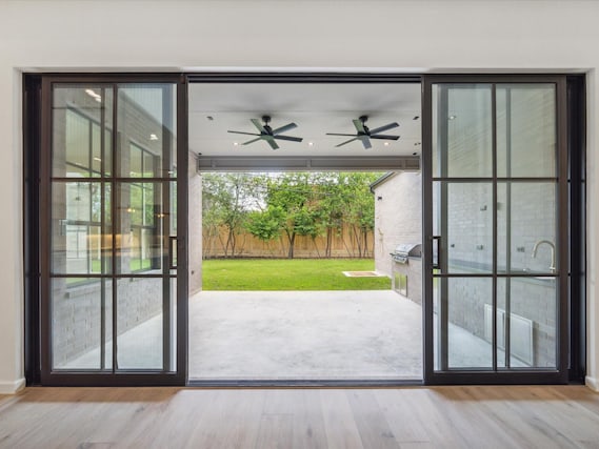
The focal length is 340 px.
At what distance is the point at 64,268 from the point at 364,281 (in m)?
7.67

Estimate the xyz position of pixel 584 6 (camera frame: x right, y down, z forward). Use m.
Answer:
(2.06, -1.57, 2.50)

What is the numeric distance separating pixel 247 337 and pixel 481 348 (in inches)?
99.2

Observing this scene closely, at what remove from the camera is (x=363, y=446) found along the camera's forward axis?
72.6 inches

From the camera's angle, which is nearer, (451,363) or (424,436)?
(424,436)

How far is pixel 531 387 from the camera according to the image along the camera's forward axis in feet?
8.24

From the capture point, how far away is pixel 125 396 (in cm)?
235

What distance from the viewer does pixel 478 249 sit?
2.61m

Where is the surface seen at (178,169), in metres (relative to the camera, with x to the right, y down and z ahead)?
(-0.91, -0.41, 2.56)

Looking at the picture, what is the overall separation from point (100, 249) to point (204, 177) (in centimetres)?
1164

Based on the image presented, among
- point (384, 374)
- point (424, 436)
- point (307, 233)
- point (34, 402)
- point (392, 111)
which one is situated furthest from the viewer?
point (307, 233)

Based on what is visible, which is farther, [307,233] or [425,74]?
[307,233]

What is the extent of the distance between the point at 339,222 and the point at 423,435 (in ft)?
39.6

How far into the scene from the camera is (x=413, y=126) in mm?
5562

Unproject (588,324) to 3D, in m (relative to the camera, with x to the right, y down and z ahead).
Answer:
(2.12, 0.73, 2.53)

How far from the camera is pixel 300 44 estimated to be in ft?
8.09

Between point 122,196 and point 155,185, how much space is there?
26 centimetres

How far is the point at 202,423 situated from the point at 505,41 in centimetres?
329

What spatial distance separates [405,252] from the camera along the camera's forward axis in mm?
6561

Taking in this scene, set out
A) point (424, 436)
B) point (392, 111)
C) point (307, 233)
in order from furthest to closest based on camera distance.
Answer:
point (307, 233) → point (392, 111) → point (424, 436)

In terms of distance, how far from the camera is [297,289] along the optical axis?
7859 mm

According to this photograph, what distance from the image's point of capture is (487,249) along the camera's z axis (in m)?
2.60

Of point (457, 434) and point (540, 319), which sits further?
point (540, 319)
